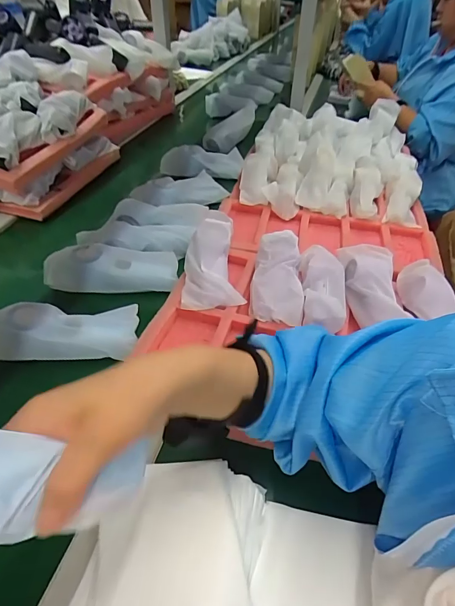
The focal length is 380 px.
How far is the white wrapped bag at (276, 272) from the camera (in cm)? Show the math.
Endpoints: (287, 230), (287, 325)
Real size ≈ 14.7 cm
Size in the image = 325 - 230 = 95 px
Depth = focal length × real size / size in the image = 380 × 14.7 / 95 = 58.8 cm
